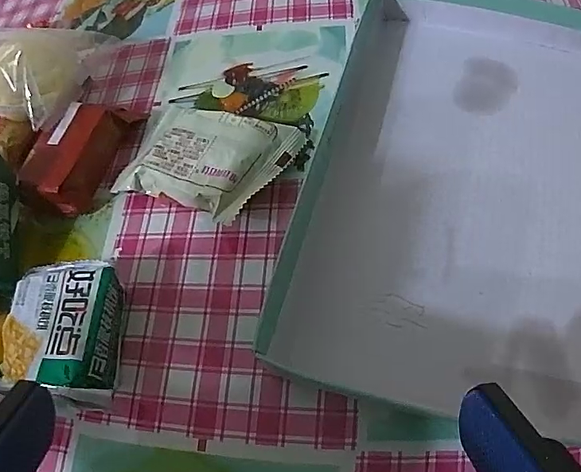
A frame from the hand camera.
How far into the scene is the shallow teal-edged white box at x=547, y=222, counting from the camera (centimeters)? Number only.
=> 20.2
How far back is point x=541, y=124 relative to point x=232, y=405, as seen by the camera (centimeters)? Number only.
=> 3.9
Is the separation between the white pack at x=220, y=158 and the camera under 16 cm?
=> no
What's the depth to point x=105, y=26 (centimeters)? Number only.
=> 32.8
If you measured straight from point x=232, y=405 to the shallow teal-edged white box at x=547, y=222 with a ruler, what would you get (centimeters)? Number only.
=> 15.9
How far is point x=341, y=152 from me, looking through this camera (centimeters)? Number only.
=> 23.5
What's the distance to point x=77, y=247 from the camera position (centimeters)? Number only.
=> 23.8
